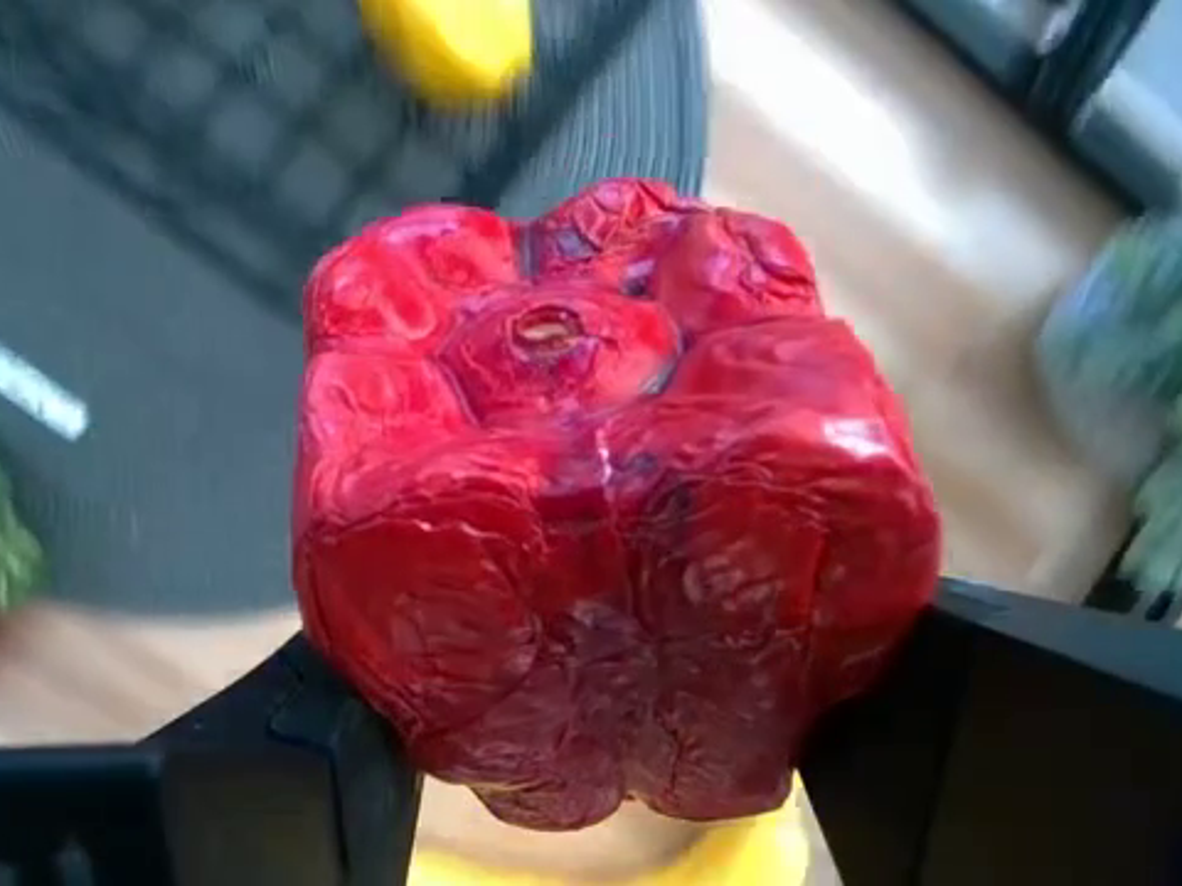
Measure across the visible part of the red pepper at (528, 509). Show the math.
True size ≈ 5.3 cm
Endpoints: (294, 526), (926, 482)
Size in the image = sqrt((926 - 294)^2 + (526 - 482)^2) = 634 px
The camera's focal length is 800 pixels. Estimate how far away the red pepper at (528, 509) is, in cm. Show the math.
Distance from the camera = focal length * true size / size in the image = 800 * 5.3 / 634 = 6.7 cm
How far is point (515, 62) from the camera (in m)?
0.262
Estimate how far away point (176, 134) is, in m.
0.279
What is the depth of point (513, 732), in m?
0.078
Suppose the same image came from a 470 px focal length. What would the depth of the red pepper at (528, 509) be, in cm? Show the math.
Distance from the camera = focal length * true size / size in the image = 470 * 5.3 / 634 = 3.9 cm
